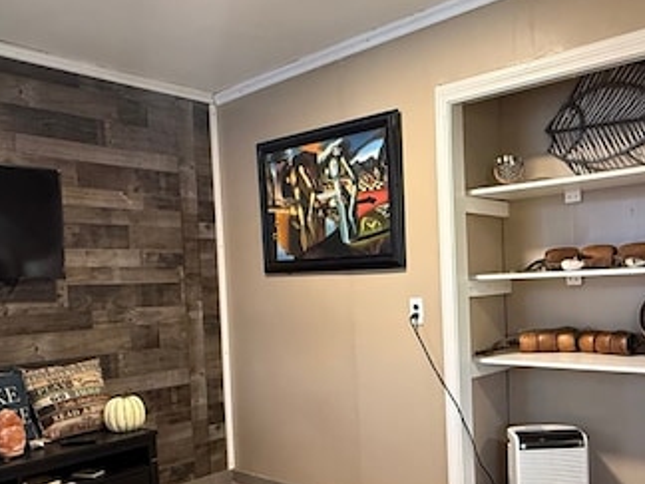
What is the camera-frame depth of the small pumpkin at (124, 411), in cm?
311.3
